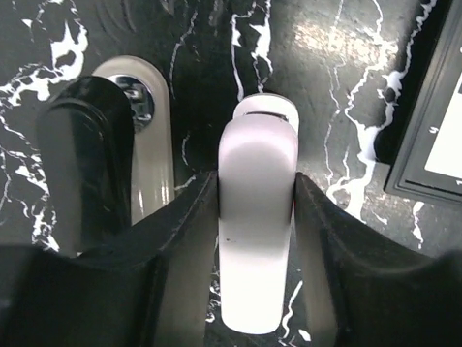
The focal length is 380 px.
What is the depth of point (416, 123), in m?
0.167
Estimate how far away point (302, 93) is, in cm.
18.3
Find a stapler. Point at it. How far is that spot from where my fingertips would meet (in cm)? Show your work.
Where the fingertips would meet: pixel (255, 183), depth ≈ 14.9 cm
Stapler: pixel (259, 139), depth ≈ 12.8 cm
Forward = object depth - fingertip depth = 12.8 - 14.9 = -2.1 cm
Right of the fingertips ≈ 0.1 cm
Down from the fingertips ≈ -1.7 cm
Distance = √(forward² + right² + down²) = √((-2.1)² + 0.1² + (-1.7)²) = 2.7 cm
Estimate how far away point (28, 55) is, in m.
0.179
